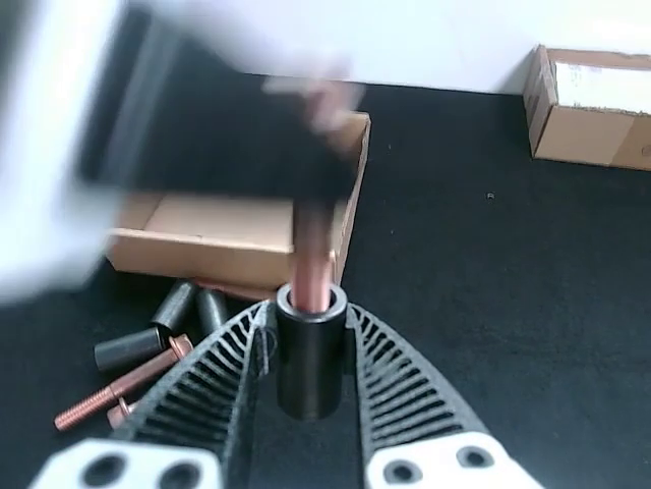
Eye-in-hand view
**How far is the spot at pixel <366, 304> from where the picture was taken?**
Maybe 30.2 cm.

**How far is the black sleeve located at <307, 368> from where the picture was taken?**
Maybe 12.1 cm.

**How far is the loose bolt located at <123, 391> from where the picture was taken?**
Maybe 25.6 cm.

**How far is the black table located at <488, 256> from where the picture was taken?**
Maybe 32.7 cm.

